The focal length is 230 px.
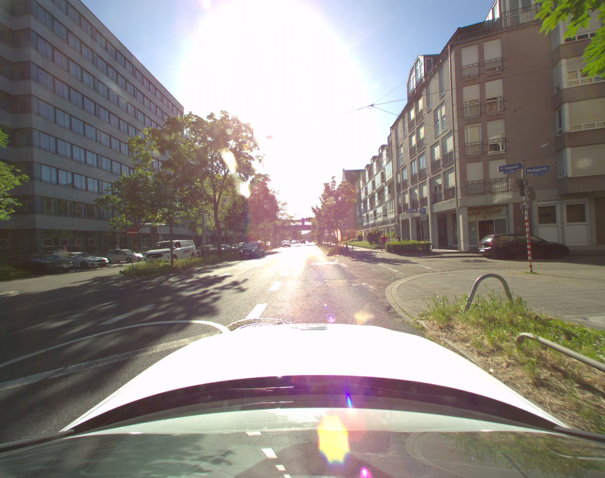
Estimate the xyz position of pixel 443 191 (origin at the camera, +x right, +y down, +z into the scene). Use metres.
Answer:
(11.42, -3.84, 18.94)

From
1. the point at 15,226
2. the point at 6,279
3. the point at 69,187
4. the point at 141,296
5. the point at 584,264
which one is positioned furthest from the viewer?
the point at 69,187

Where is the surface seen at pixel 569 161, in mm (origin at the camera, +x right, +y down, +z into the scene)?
(16682, -4787, 14390)

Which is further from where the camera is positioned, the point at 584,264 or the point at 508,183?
the point at 508,183

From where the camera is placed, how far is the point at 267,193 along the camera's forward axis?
38520mm

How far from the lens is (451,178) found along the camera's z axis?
58.8 ft

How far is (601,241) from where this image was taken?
14.6 metres

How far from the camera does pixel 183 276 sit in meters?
11.1

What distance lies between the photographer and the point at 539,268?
9.00m

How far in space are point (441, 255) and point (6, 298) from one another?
21132 millimetres

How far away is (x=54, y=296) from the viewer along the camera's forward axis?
25.3 feet

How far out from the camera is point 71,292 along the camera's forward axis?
27.2 feet

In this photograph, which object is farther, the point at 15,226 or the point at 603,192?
the point at 15,226

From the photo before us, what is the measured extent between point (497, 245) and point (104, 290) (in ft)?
62.7

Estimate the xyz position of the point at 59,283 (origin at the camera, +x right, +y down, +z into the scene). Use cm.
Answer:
(-1178, 217, 1079)

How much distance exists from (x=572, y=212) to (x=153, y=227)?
49745mm

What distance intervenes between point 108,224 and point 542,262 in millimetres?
47746

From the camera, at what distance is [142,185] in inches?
566

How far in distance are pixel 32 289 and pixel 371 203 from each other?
146ft

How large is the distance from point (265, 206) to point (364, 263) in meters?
33.0

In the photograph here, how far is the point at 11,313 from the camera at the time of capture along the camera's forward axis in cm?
586

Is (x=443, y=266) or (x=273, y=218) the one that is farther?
(x=273, y=218)

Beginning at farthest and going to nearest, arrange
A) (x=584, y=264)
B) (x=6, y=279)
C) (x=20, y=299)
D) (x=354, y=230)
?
(x=354, y=230) > (x=6, y=279) > (x=584, y=264) > (x=20, y=299)
